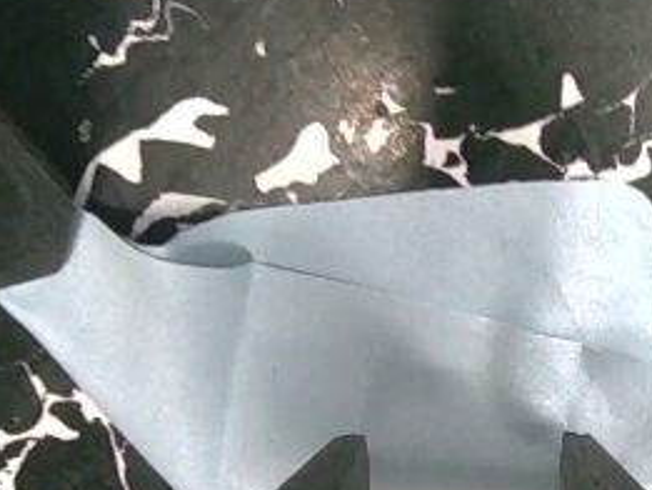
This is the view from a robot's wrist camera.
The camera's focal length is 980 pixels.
Estimate how far from the lens the point at x=276, y=6 is. A rough figure will do.
approx. 15 centimetres
Camera-to-point at x=533, y=446 range? A rough figure will do.
approx. 15 centimetres
Find the distance between the point at x=513, y=413 and the camera. A rough figure will do.
approx. 15 centimetres
How far is the point at x=11, y=386 from where the picture was taken? A rough figure will do.
approx. 18 centimetres
The point at x=350, y=396 is how far from the camera? A rough figure will do.
approx. 16 centimetres
Where along the depth axis is the point at x=478, y=36, counting from the camera? A rough figure will do.
approx. 14 centimetres
Estimate the real-world distance between the point at x=588, y=106 and the point at x=533, y=446. A rough figure will do.
approx. 5 centimetres
Tell me the distance from the viewpoint to the point at x=588, y=106. A rough figure will do.
approx. 14 centimetres
